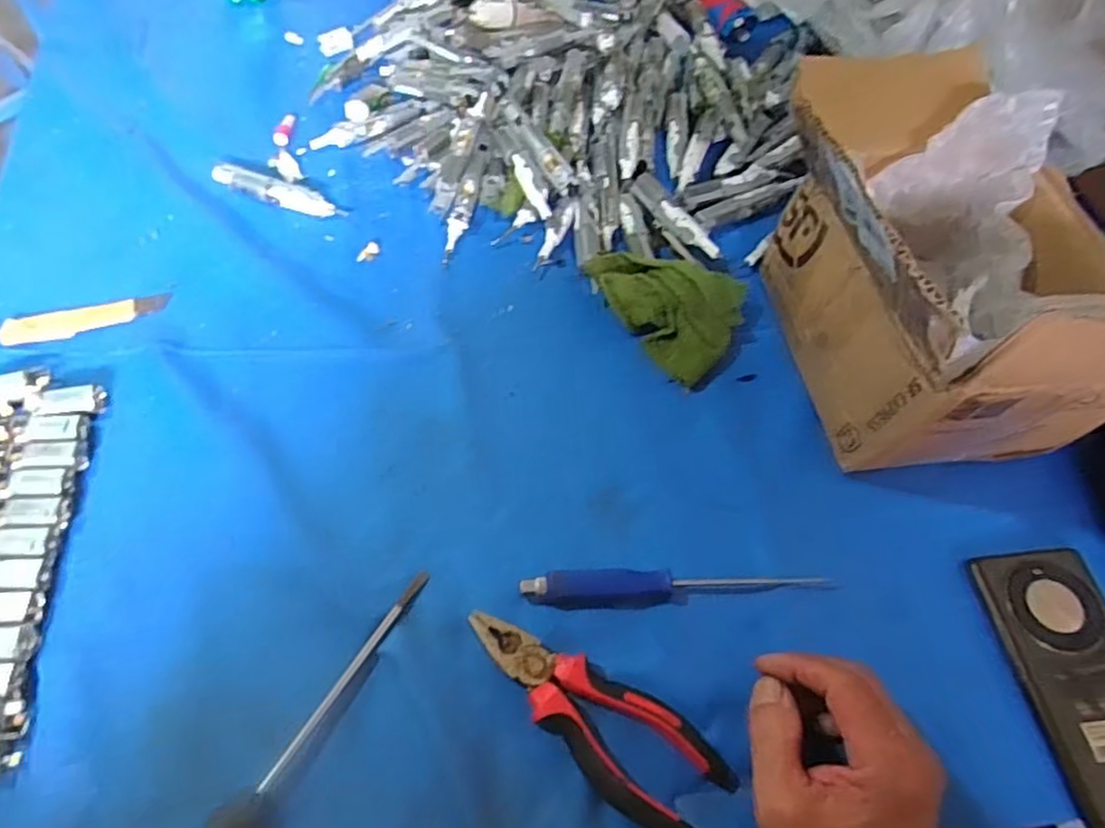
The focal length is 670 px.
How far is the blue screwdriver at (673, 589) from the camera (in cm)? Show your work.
Edge pixels: (519, 591), (830, 582)
True size parallel to the image plane ≈ 18.8 cm
Apparent size = √((830 - 519)² + (591 - 582)²) = 311 px
Distance = focal length × true size / apparent size = 670 × 18.8 / 311 = 40.5 cm
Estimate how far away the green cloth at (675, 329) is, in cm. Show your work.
Edge pixels: (595, 256), (710, 378)
True size parallel to the image plane ≈ 12.7 cm
Apparent size = √((710 - 595)² + (378 - 256)²) = 168 px
Distance = focal length × true size / apparent size = 670 × 12.7 / 168 = 50.6 cm
